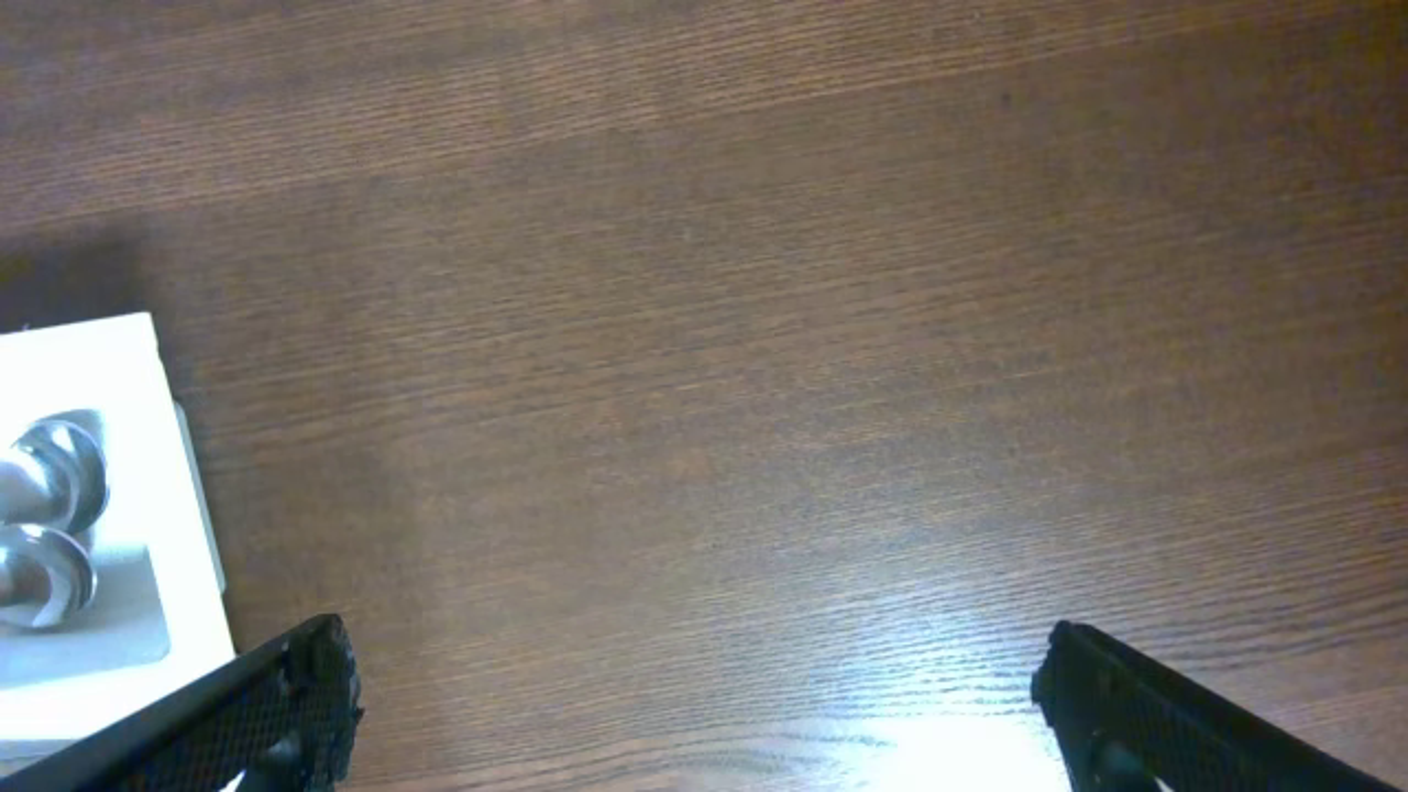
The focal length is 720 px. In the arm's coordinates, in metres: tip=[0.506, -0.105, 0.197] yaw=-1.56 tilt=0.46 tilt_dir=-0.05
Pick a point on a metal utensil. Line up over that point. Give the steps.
Metal utensil: pixel (47, 568)
Going straight down, the gripper lands at: (685, 491)
Offset right in the picture ≈ -0.224 m
Offset up in the picture ≈ -0.024 m
Picture right, in the arm's axes = (cos(yaw), sin(yaw)) = (cos(-1.56), sin(-1.56)) = (0.011, -1.000)
Picture up, in the arm's axes = (-sin(yaw), cos(yaw)) = (1.000, 0.011)
Move = offset right × picture right + offset up × picture up = -0.224 × (0.011, -1.000) + (-0.024) × (1.000, 0.011) = (-0.026, 0.224) m
Target = tip + move = (0.506, -0.105) + (-0.026, 0.224) = (0.480, 0.119) m
Length of the move = √((-0.026)² + 0.224²) = 0.226 m
Lined up already (within 0.02 m)? 0.226 ≥ 0.02, so no
